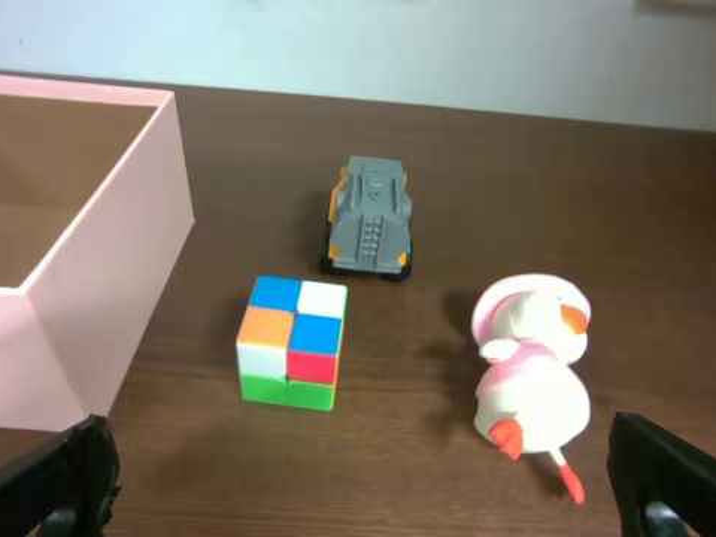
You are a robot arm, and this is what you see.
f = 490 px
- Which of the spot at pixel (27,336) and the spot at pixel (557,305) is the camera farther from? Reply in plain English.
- For the spot at pixel (27,336) versus the spot at pixel (557,305), the deeper object is the spot at pixel (557,305).
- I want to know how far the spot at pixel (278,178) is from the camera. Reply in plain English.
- From the viewpoint of this photo, the spot at pixel (278,178) is 44.0 cm away.
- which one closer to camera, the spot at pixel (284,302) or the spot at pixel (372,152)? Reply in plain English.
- Comparing how far the spot at pixel (284,302) and the spot at pixel (372,152) are from the camera, the nearer is the spot at pixel (284,302).
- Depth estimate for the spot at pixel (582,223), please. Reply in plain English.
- The scene depth at the spot at pixel (582,223) is 43.7 cm.
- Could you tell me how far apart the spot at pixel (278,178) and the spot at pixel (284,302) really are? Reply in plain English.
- Between the spot at pixel (278,178) and the spot at pixel (284,302), the distance is 21.4 cm.
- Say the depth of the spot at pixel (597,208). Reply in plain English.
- The image puts the spot at pixel (597,208) at a depth of 46.0 cm.
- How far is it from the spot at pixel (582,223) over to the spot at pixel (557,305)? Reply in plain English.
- A string stretched from the spot at pixel (582,223) to the spot at pixel (557,305) would measure 19.5 cm.
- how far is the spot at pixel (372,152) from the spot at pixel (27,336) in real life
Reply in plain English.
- The actual distance between the spot at pixel (27,336) and the spot at pixel (372,152) is close to 36.8 cm.
